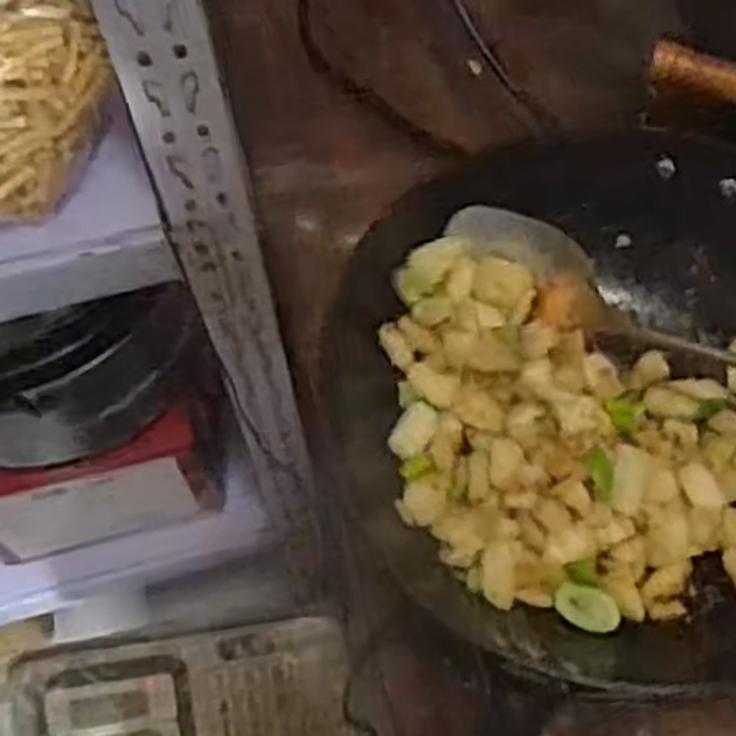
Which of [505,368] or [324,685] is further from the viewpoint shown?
[324,685]

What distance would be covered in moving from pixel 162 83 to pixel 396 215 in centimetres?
25.6

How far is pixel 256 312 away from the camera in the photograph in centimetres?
74.1

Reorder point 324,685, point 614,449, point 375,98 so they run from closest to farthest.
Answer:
point 614,449 < point 324,685 < point 375,98

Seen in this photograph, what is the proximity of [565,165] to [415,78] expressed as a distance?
0.215 meters

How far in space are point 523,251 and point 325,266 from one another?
23.3 cm

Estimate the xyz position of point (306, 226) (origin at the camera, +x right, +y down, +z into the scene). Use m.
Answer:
(-0.047, -0.110, 0.799)

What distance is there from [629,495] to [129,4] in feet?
1.181

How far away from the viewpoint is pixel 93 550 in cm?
113.3

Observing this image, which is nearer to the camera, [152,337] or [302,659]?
[302,659]

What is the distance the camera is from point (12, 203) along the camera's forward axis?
62.9cm

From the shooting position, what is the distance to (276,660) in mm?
779

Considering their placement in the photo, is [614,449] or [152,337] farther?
[152,337]

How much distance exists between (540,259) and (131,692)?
444 millimetres

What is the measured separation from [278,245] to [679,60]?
0.349 metres

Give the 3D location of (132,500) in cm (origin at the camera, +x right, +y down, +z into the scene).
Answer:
(-24.6, 13.9, 111.6)

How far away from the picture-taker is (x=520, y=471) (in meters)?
0.572

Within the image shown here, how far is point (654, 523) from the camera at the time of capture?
1.852 feet

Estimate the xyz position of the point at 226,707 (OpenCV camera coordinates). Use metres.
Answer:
(-0.102, 0.247, 0.780)

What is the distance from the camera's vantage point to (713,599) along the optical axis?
56.0 centimetres

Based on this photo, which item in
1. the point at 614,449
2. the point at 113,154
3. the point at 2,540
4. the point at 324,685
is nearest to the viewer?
the point at 614,449

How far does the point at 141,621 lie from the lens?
58.70 inches

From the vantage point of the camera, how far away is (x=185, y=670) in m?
0.780
